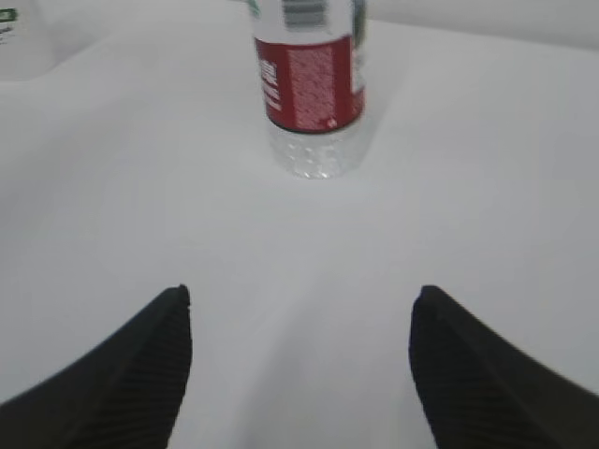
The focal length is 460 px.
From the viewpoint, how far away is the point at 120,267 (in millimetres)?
250

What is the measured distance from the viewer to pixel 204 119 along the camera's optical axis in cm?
34.9

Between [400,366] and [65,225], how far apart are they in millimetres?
207

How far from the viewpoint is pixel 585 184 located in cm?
27.1

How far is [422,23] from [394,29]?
0.04 m

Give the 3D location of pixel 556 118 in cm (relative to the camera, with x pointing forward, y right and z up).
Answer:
(31.9, 17.5, 6.1)

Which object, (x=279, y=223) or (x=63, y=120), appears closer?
(x=279, y=223)

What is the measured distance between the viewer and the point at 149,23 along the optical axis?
487 mm

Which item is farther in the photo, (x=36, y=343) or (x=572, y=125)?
(x=572, y=125)

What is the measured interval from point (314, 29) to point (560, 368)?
18.8 centimetres

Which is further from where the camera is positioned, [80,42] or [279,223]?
[80,42]

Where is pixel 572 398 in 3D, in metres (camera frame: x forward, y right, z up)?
(0.070, 0.041, -0.029)

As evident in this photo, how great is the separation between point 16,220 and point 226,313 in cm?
15.8

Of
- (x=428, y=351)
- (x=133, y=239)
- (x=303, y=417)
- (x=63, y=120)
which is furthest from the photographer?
(x=63, y=120)

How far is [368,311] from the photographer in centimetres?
21.9

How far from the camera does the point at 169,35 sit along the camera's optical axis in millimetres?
462

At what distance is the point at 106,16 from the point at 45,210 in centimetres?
31.2

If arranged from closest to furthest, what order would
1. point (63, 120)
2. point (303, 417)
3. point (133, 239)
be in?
point (303, 417) → point (133, 239) → point (63, 120)

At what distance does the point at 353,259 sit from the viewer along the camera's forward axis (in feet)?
0.80

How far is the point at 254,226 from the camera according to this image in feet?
0.87

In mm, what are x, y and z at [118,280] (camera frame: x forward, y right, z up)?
(243, -96, -38)

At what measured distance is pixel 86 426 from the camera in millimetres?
65

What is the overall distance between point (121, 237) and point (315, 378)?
14.2cm
